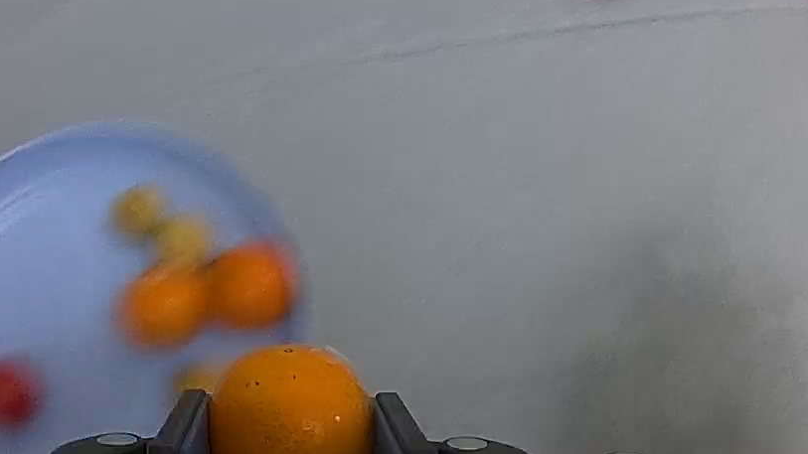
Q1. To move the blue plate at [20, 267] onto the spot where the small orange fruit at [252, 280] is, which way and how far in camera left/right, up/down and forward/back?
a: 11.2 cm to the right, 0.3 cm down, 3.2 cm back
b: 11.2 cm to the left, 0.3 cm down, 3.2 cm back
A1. a

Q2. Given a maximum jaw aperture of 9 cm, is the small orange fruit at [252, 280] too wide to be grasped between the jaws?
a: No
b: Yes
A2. a

